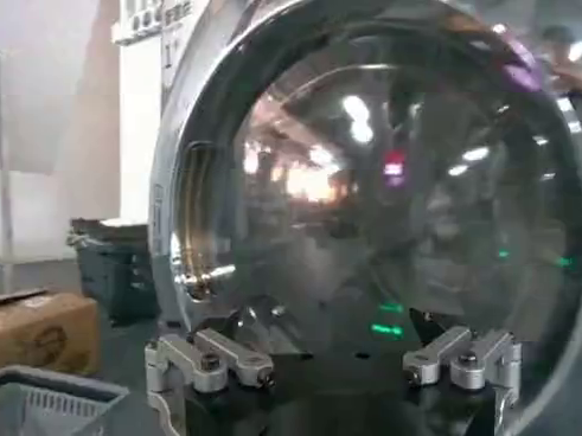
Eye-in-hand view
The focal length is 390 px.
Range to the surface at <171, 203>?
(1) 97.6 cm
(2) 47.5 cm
(2)

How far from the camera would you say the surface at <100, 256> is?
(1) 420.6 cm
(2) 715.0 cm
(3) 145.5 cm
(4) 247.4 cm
(3)

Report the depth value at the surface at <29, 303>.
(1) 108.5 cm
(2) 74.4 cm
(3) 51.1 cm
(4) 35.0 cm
(1)

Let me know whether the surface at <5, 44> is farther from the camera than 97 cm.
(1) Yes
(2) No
(1)

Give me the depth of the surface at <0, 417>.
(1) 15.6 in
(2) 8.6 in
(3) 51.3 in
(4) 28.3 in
(4)

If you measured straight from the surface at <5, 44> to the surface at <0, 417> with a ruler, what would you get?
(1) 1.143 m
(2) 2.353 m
(1)

